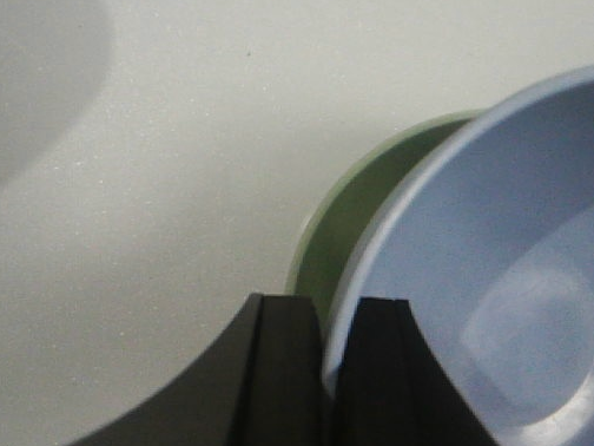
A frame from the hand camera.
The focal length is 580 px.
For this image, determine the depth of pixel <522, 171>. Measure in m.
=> It's about 0.138 meters away.
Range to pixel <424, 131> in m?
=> Roughly 0.173 meters.
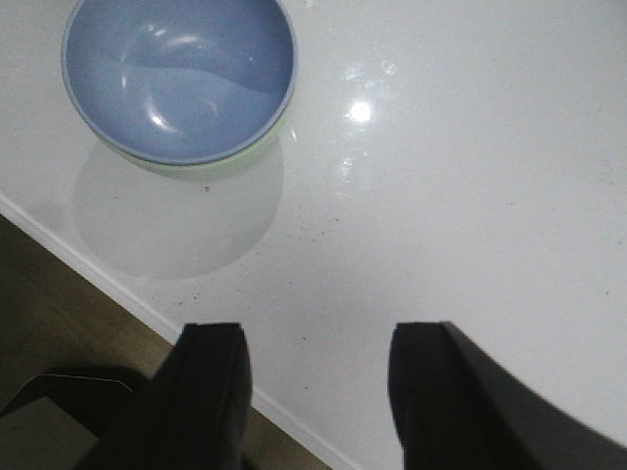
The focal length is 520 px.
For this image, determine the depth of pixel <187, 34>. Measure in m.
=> It's about 0.354 meters away.
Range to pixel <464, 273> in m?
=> Roughly 0.344 meters.
